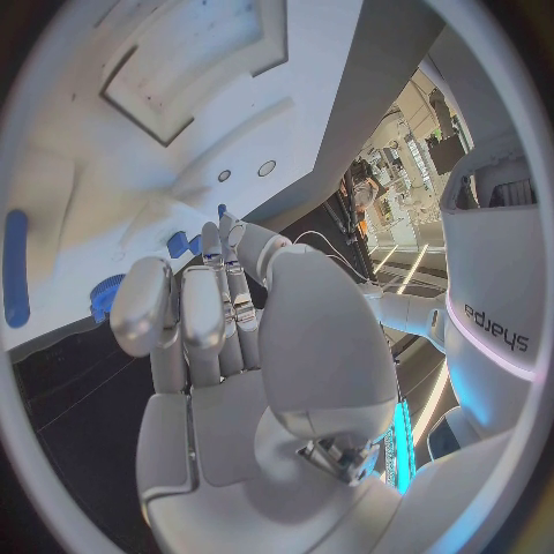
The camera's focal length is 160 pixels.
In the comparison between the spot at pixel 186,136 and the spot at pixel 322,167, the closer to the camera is the spot at pixel 186,136.
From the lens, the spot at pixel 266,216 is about 34.8 cm away.
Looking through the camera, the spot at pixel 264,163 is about 14.8 cm away.
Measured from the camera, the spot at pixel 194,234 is 18.8 cm away.
